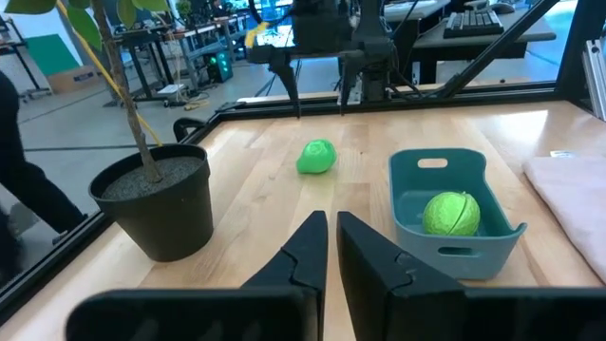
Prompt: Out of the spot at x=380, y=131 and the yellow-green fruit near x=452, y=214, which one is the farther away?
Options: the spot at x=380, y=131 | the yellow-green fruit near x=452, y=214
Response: the spot at x=380, y=131

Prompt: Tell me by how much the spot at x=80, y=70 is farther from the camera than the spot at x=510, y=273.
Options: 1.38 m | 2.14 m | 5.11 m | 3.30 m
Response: 5.11 m

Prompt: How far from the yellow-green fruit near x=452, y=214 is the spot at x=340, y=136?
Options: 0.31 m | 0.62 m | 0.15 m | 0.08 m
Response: 0.31 m

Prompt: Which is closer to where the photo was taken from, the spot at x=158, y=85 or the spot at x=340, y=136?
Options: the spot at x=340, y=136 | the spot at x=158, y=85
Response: the spot at x=340, y=136

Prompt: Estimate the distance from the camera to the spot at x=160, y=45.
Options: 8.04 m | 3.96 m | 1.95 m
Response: 3.96 m

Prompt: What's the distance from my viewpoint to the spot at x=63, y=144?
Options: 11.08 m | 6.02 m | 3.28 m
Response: 3.28 m

